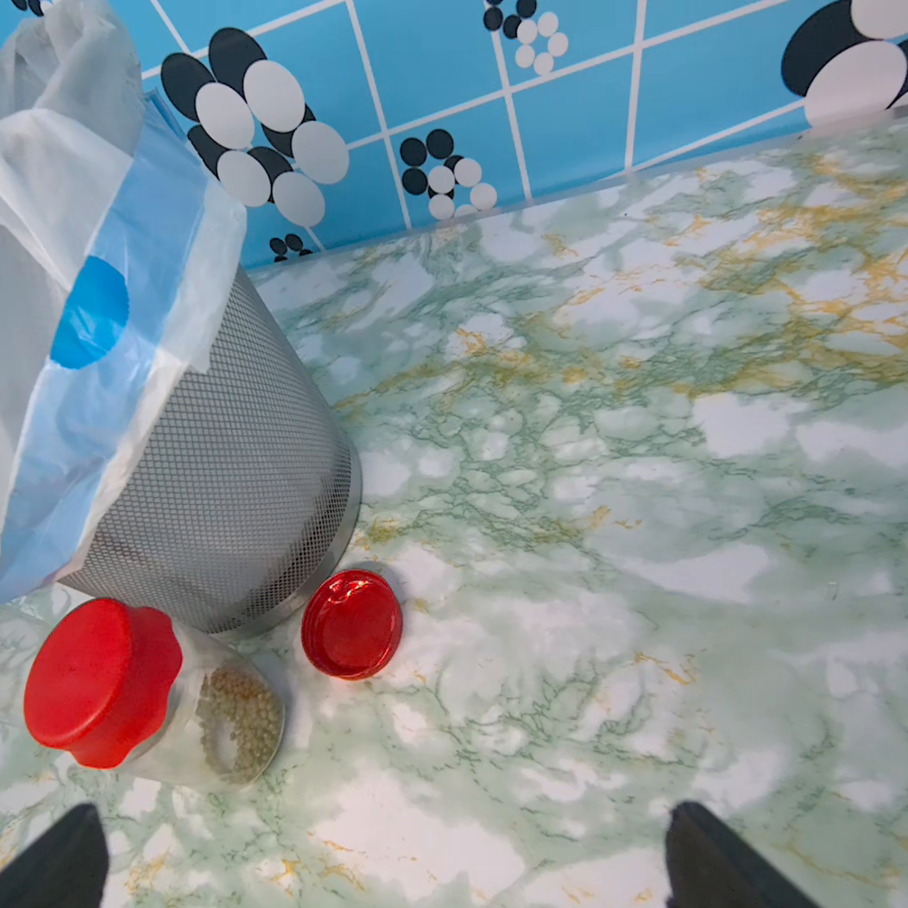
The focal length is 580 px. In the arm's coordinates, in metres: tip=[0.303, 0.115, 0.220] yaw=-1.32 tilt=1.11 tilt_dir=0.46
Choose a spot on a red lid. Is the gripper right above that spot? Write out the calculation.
Red lid: pixel (110, 656)
Where the gripper would land: (558, 899)
Error right in the image ≈ -0.165 m
Error up in the image ≈ 0.082 m
Image right, in the arm's axes = (cos(yaw), sin(yaw)) = (cos(-1.32), sin(-1.32)) = (0.248, -0.969)
Image up, in the arm's axes = (-sin(yaw), cos(yaw)) = (0.969, 0.248)
Move = error right · image right + error up · image up = -0.165 · (0.248, -0.969) + 0.082 · (0.969, 0.248) = (0.039, 0.180) m
New position = tip + move = (0.303, 0.115) + (0.039, 0.180) = (0.342, 0.295) m
Distance to move = √(0.039² + 0.180²) = 0.184 m
Lined up (within 0.02 m)? 0.184 ≥ 0.02, so no
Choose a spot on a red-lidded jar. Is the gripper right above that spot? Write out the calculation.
Red-lidded jar: pixel (145, 699)
Where the gripper would land: (558, 899)
Error right in the image ≈ -0.155 m
Error up in the image ≈ 0.068 m
Image right, in the arm's axes = (cos(yaw), sin(yaw)) = (cos(-1.32), sin(-1.32)) = (0.248, -0.969)
Image up, in the arm's axes = (-sin(yaw), cos(yaw)) = (0.969, 0.248)
Move = error right · image right + error up · image up = -0.155 · (0.248, -0.969) + 0.068 · (0.969, 0.248) = (0.027, 0.167) m
New position = tip + move = (0.303, 0.115) + (0.027, 0.167) = (0.330, 0.282) m
Distance to move = √(0.027² + 0.167²) = 0.169 m
Lined up (within 0.02 m)? 0.169 ≥ 0.02, so no
